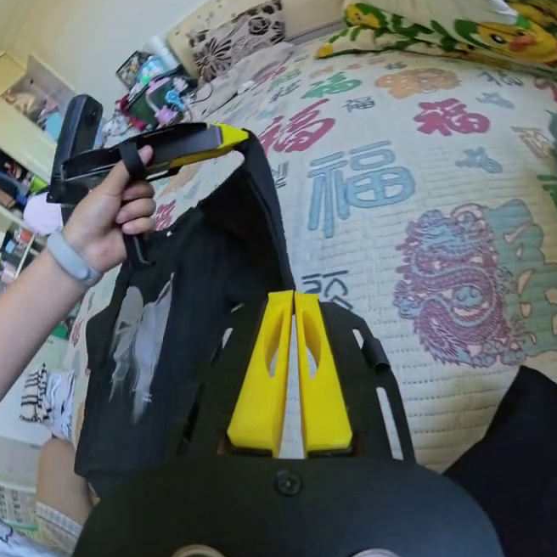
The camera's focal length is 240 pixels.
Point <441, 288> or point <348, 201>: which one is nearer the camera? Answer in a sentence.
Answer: Of point <348, 201> and point <441, 288>, the one nearer the lens is point <441, 288>.
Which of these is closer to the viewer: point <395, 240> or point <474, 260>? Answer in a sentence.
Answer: Of point <395, 240> and point <474, 260>, nearest the camera position is point <474, 260>.
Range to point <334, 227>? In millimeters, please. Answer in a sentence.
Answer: Point <334, 227> appears at a camera distance of 313 millimetres.
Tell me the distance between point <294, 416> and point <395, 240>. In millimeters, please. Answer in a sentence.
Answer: Going straight from point <294, 416> to point <395, 240> covers 230 millimetres.
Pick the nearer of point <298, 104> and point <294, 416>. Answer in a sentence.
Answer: In this photo, of point <298, 104> and point <294, 416>, the one closer to the camera is point <294, 416>.
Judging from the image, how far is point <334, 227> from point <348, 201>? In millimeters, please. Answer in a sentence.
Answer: The 3D distance between point <334, 227> and point <348, 201> comes to 49 millimetres.
